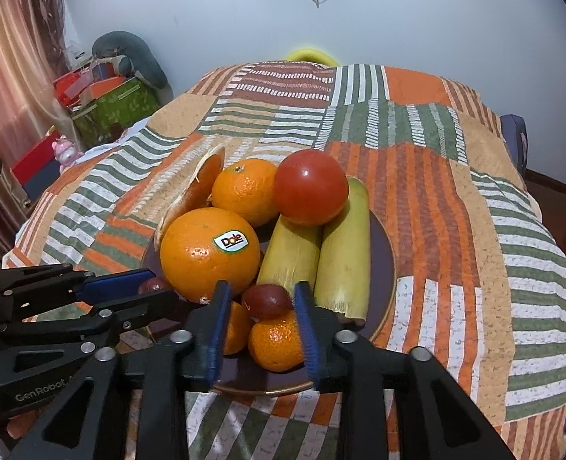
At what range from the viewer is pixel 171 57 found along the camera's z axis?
1.141 meters

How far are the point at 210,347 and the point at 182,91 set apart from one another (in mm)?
1659

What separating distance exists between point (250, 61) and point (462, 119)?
117.8 cm

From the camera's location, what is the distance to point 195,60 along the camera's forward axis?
45.22 inches

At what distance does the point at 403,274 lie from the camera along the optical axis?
17.1cm

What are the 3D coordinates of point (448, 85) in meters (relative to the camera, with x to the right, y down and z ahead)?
(0.320, -0.269, 0.342)

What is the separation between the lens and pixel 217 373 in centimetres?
7.0

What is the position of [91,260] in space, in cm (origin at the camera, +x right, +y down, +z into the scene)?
(-20.7, 3.4, 21.5)

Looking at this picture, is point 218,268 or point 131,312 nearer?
point 131,312

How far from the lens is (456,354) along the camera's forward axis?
0.128 meters

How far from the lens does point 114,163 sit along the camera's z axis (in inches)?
11.83

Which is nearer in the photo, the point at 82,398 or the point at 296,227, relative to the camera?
the point at 82,398

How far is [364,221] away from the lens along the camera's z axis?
16.6cm

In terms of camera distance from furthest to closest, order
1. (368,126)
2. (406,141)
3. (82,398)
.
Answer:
(368,126), (406,141), (82,398)

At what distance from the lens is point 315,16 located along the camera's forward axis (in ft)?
2.806

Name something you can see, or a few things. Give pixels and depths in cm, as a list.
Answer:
- red tomato [310, 186]: 14.5 cm
- dark round plate [383, 252]: 17.2 cm
- green bag [113, 108]: 106.6 cm

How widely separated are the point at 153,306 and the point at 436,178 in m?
0.292

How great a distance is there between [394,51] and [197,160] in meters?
1.133
